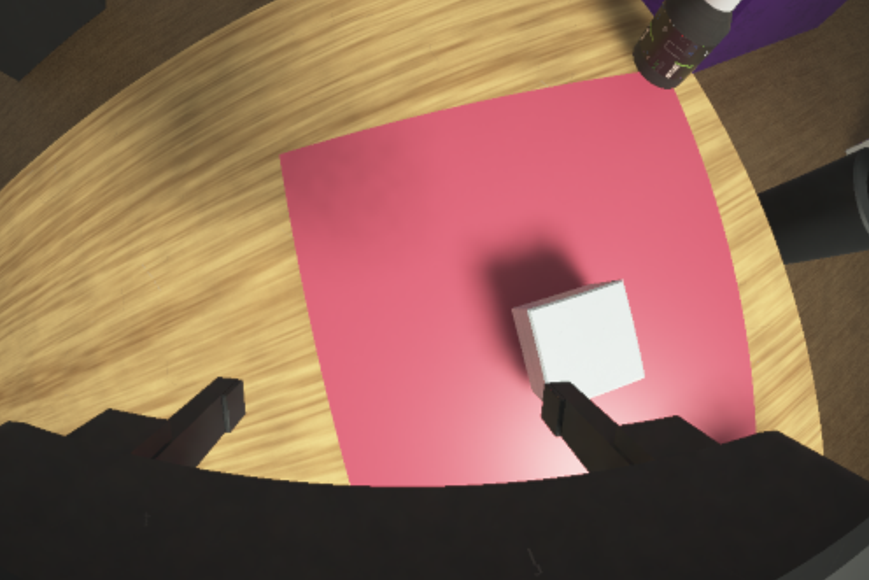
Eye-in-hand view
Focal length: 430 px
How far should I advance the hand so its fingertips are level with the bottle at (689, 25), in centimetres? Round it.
Still 8cm.

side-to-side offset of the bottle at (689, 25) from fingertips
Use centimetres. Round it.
Estimate: 17cm to the right.

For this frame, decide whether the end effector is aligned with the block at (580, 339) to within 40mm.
No

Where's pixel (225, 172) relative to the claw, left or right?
Going by the photo, left.

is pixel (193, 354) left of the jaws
Yes

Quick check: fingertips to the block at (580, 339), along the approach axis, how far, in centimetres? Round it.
The block at (580, 339): 8cm.

